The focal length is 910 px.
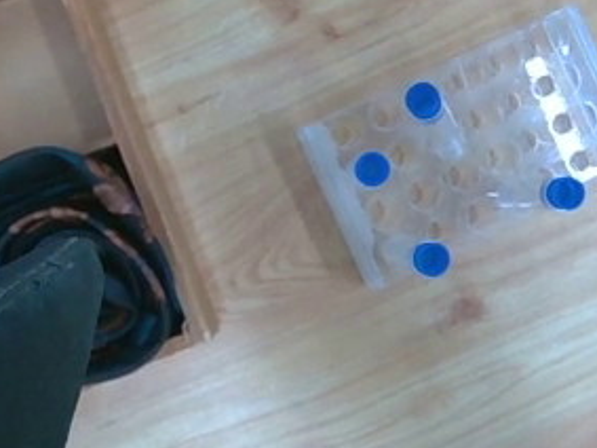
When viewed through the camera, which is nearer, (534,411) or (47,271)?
(47,271)

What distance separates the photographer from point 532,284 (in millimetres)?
419

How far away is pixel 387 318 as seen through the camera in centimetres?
41.9

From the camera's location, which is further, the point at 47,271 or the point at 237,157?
the point at 237,157

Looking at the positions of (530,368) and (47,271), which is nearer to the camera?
(47,271)

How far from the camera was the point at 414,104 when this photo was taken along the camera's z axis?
33.5cm

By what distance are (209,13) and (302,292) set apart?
0.133 metres

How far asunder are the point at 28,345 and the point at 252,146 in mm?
296

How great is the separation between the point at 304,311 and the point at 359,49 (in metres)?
0.122

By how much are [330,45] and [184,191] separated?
9.4cm

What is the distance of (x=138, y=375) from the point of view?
0.417 metres

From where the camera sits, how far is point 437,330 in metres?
0.419

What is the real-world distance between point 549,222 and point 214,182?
0.155 m

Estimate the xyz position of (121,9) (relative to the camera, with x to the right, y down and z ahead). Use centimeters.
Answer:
(-8.0, -9.7, 41.3)

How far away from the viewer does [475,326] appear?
0.420 meters

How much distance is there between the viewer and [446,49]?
0.416 meters

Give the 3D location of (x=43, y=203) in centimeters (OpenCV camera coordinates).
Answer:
(-9.4, -0.8, 34.4)

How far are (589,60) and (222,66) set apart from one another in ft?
0.537

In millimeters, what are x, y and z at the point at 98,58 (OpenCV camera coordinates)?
(-79, -66, 366)

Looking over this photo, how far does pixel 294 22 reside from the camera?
41.4cm

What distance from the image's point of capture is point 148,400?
418mm
